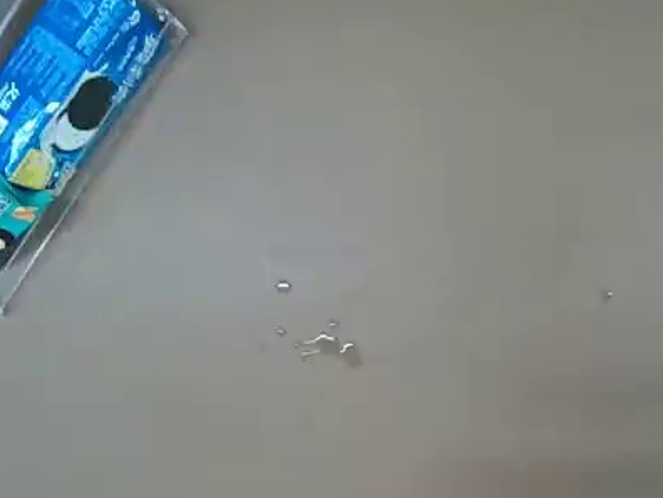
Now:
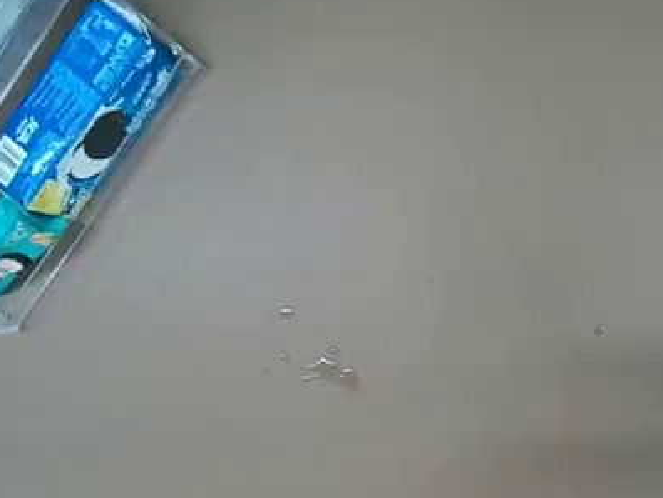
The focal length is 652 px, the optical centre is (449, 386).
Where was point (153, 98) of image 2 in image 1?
[139, 65]
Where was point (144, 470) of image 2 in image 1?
[138, 455]
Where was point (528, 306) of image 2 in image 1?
[531, 272]
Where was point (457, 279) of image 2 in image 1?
[458, 247]
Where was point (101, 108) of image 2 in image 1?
[85, 73]
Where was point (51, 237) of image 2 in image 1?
[34, 212]
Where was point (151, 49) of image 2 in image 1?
[136, 11]
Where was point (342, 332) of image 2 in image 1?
[341, 305]
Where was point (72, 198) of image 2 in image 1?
[56, 172]
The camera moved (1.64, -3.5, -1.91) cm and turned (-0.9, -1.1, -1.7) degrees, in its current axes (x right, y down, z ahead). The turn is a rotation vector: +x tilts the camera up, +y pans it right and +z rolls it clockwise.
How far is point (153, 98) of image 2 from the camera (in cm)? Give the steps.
Match in image 1: (139, 65)
Lens distortion: small
With the camera's turn undone = (139, 65) rotated by (0.9, 1.1, 1.7) degrees = (162, 46)
Parallax in y = 46 - 98 = -52 px
Pixels from centre = 46 - 386 = -340 px
Depth = (focal length * move down - pixels from centre * move ahead) / parallax = (652 * (-3.5) - (-340) * (-1.91)) / (-52) = (-2282 - 649.4) / (-52) = -2931.4 / (-52) = 56.4 cm
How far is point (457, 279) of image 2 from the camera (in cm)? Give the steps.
Match in image 1: (458, 247)
Lens distortion: small
With the camera's turn undone = (458, 247) rotated by (0.9, 1.1, 1.7) degrees = (475, 237)
Parallax in y = 237 - 279 = -42 px
Pixels from centre = 237 - 386 = -149 px
Depth = (focal length * move down - pixels from centre * move ahead) / parallax = (652 * (-3.5) - (-149) * (-1.91)) / (-42) = (-2282 - 284.59) / (-42) = -2566.59 / (-42) = 61.1 cm
